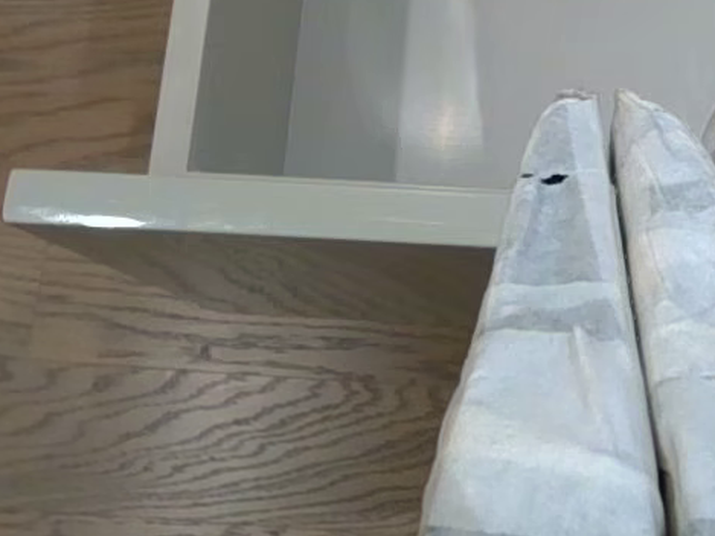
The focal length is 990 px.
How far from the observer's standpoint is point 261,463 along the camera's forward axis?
947 mm

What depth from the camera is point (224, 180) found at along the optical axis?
35.3 centimetres

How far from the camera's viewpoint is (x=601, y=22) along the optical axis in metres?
0.56

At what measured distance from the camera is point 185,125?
454mm

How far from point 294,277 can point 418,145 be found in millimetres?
173

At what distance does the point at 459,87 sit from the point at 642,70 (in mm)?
109

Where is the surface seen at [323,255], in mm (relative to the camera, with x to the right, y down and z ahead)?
(-11, -6, 378)

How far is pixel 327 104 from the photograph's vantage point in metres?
0.60

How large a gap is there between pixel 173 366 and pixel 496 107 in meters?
0.51

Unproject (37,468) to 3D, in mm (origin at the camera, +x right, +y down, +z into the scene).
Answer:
(-287, 180, 977)

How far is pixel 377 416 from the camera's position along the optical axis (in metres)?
0.94

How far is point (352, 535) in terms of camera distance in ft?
3.04

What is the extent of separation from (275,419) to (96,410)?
0.17m

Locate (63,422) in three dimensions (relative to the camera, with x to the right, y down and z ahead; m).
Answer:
(-0.266, 0.139, 0.979)

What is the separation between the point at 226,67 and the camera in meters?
0.49

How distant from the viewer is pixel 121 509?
0.96 m
